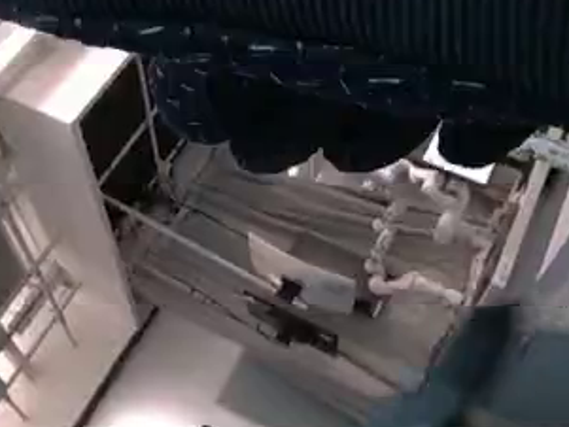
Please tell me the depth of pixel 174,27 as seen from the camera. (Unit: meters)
0.083 m.
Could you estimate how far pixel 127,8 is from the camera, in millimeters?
82 mm.
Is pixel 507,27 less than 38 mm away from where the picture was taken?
No.
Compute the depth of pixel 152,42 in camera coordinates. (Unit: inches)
3.4 in.
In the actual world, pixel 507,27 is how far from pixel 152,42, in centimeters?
3.9 cm.
